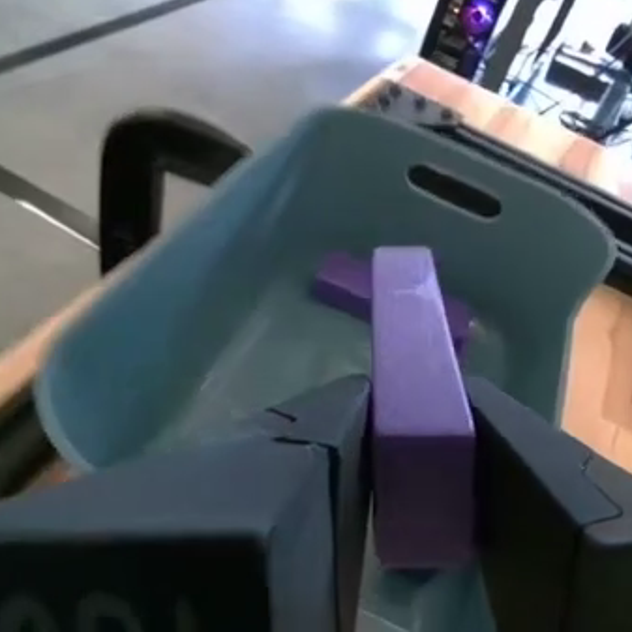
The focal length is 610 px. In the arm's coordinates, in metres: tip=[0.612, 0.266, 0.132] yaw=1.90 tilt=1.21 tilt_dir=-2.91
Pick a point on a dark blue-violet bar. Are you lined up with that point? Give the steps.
Dark blue-violet bar: pixel (411, 389)
Where the gripper would land if lowered straight down: (413, 407)
Gap right in the picture ≈ -0.006 m
Gap up in the picture ≈ -0.009 m, ignoring height (the point only appears above the landing spot because of the viewpoint)
Picture right, in the arm's axes = (cos(yaw), sin(yaw)) = (cos(1.90), sin(1.90)) = (-0.323, 0.946)
Picture up, in the arm's axes = (-sin(yaw), cos(yaw)) = (-0.946, -0.323)
Move = gap right · picture right + gap up · picture up = -0.006 · (-0.323, 0.946) + (-0.009) · (-0.946, -0.323) = (0.010, -0.003) m
New position = tip + move = (0.612, 0.266) + (0.010, -0.003) = (0.622, 0.263) m
Length of the move = √(0.010² + (-0.003)²) = 0.010 m
Lined up (within 0.02 m)? 0.010 < 0.02, so yes
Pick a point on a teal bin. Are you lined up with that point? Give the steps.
Teal bin: pixel (316, 190)
Where the gripper would land if lowered straight down: (413, 407)
Gap right in the picture ≈ -0.014 m
Gap up in the picture ≈ 0.169 m
Picture right, in the arm's axes = (cos(yaw), sin(yaw)) = (cos(1.90), sin(1.90)) = (-0.323, 0.946)
Picture up, in the arm's axes = (-sin(yaw), cos(yaw)) = (-0.946, -0.323)
Move = gap right · picture right + gap up · picture up = -0.014 · (-0.323, 0.946) + 0.169 · (-0.946, -0.323) = (-0.155, -0.068) m
New position = tip + move = (0.612, 0.266) + (-0.155, -0.068) = (0.457, 0.198) m
Length of the move = √((-0.155)² + (-0.068)²) = 0.169 m
Lined up (within 0.02 m)? 0.169 ≥ 0.02, so no
